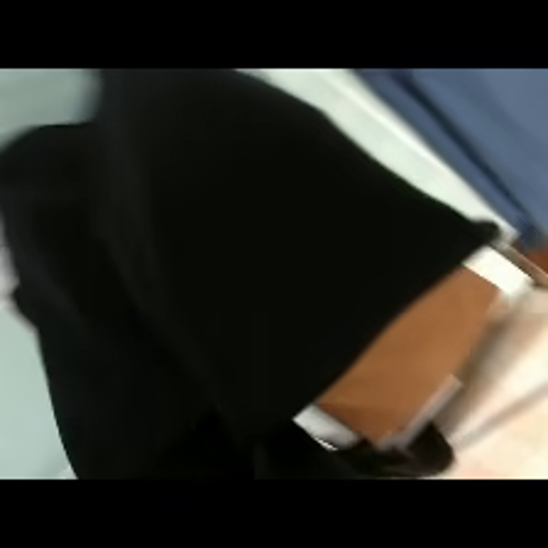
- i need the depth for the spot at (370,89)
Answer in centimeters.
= 43.4
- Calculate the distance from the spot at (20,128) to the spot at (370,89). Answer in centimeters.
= 27.0
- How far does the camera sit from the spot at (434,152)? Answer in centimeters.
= 44.9
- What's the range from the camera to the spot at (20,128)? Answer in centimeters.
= 42.7
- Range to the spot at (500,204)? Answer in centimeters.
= 46.2
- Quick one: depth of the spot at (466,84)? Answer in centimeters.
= 43.5
